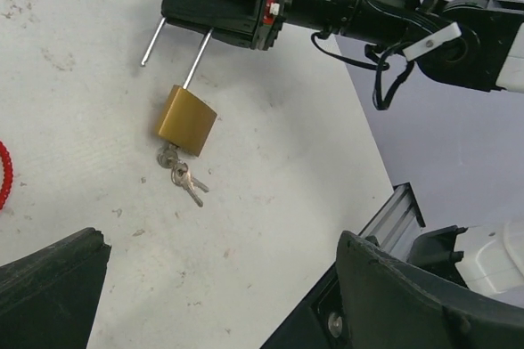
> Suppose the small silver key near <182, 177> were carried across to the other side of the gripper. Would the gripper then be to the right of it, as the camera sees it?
no
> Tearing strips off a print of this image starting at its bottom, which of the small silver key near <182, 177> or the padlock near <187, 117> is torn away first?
the small silver key
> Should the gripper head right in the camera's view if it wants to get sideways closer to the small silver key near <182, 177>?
no
